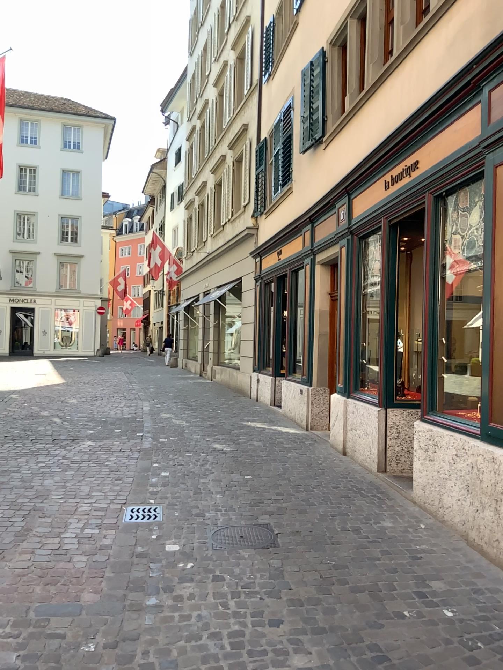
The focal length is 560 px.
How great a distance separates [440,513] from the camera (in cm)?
456

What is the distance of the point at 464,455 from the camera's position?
4.26 metres

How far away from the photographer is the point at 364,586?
340 centimetres

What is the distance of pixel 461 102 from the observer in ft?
14.5

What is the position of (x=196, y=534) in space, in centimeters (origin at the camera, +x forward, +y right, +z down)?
(424, -43, 153)

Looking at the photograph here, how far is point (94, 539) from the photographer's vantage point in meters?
4.05

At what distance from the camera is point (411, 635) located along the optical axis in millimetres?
2861

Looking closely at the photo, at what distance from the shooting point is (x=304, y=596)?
10.7 ft

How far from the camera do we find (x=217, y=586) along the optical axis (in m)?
3.37

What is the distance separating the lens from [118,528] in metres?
4.29

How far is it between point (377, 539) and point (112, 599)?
6.50 ft

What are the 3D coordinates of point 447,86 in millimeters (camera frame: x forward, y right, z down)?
(4484, 1571, -1985)

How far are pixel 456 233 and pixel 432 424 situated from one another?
165cm

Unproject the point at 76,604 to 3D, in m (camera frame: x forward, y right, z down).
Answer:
(3.11, -0.98, 1.51)
